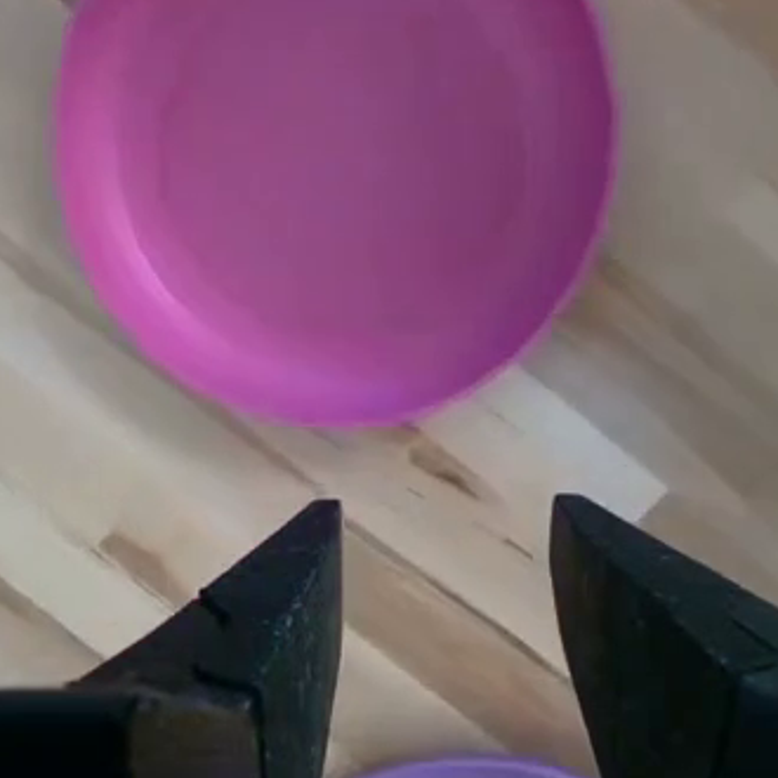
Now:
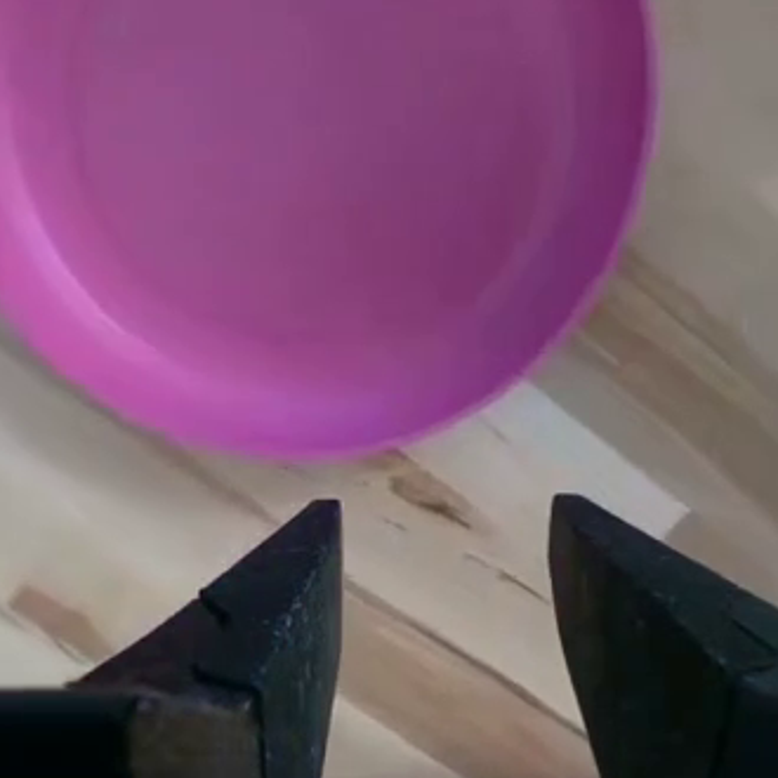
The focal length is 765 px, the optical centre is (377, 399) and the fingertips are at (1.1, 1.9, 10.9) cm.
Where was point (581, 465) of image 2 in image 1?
[572, 446]
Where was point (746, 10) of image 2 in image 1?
[710, 62]
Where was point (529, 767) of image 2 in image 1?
[529, 717]
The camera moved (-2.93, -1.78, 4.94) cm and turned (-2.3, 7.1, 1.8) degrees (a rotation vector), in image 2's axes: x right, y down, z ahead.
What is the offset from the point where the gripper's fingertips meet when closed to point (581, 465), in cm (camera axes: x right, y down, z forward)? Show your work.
In image 1: (572, 446)
Lens distortion: small
Corrected for the turn = (572, 446) rotated by (2.3, -7.1, -1.8) degrees = (474, 410)
Parallax in x = 474 - 581 = -107 px
Pixels from centre = 474 - 377 = 97 px
Depth = (focal length * move right - pixels from centre * move ahead) / parallax = (765 * (-2.93) - 97 * 4.94) / (-107) = (-2241.45 - 479.18) / (-107) = -2720.63 / (-107) = 25.4 cm
Right of the camera = (x - centre x) * depth / focal length = (581 - 377) * 25.4 / 765 = 6.8 cm
Down from the camera = (y - centre y) * depth / focal length = (465 - 399) * 25.4 / 765 = 2.2 cm
From the fingertips = (right, down, depth) - fingertips = (6.8, 2.2, 25.4) - (1.1, 1.9, 10.9) = (5.7, 0.3, 14.5) cm
Between the fingers? no
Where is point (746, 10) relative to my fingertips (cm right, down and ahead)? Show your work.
In image 1: (710, 62)
Lens distortion: small
Corrected for the turn = (710, 62) rotated by (2.3, -7.1, -1.8) degrees = (597, 32)
Parallax in x = 597 - 746 = -149 px
Pixels from centre = 597 - 377 = 220 px
Depth = (focal length * move right - pixels from centre * move ahead) / parallax = (765 * (-2.93) - 220 * 4.94) / (-149) = (-2241.45 - 1086.8) / (-149) = -3328.25 / (-149) = 22.3 cm
Right of the camera ≈ 10.9 cm
Down from the camera ≈ -11.5 cm
From the fingertips = (right, down, depth) - fingertips = (10.9, -11.5, 22.3) - (1.1, 1.9, 10.9) = (9.8, -13.4, 11.4) cm
Between the fingers? no
